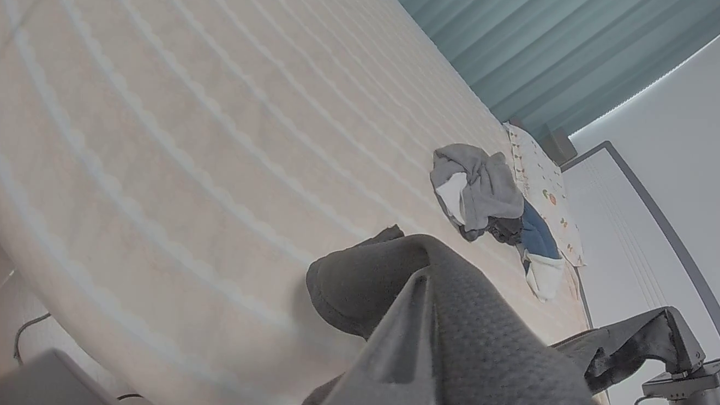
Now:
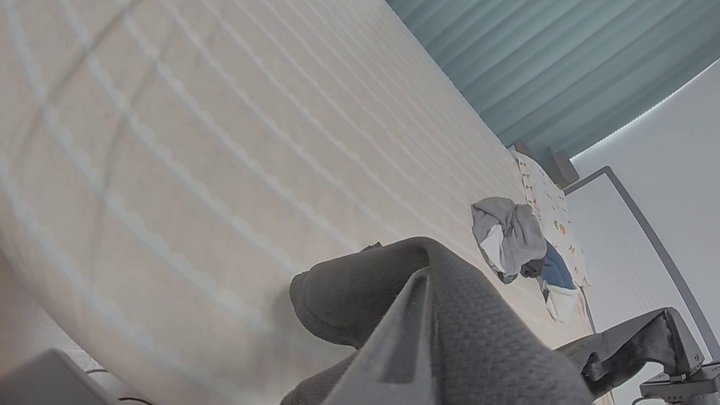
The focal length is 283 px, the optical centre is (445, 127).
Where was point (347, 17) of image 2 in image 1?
out of view
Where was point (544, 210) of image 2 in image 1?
[533, 179]
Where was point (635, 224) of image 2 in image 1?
[636, 199]
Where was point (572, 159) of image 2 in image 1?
[571, 137]
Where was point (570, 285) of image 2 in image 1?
[555, 255]
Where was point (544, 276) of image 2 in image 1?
[524, 244]
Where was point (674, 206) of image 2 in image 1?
[680, 179]
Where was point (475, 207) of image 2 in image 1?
[438, 153]
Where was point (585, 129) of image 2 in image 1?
[584, 104]
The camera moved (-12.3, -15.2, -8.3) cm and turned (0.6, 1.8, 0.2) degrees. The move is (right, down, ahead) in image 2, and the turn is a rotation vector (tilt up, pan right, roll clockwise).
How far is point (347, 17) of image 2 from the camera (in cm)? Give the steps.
Match in image 1: out of view, so can't triangulate
Estimated depth ≈ 80.9 cm
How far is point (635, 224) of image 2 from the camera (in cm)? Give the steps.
Match in image 1: (636, 199)
Lens distortion: too large to triangulate
Estimated depth ≈ 121.4 cm
